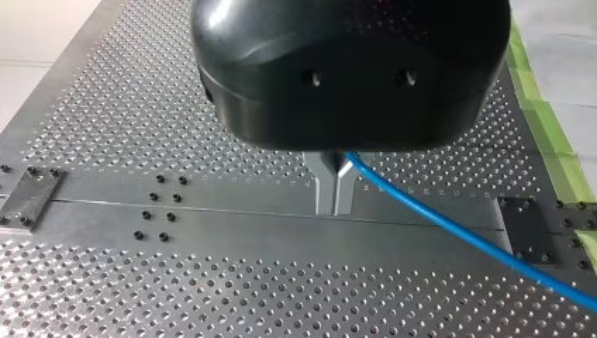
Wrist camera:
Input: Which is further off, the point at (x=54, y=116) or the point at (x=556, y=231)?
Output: the point at (x=54, y=116)
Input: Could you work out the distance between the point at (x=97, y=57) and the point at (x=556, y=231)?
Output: 76.5 cm
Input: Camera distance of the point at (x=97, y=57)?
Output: 75.5 cm
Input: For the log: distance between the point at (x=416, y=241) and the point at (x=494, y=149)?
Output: 21.3 cm
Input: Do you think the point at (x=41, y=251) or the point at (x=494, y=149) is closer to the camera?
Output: the point at (x=41, y=251)
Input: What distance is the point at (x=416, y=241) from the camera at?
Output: 52.1 cm
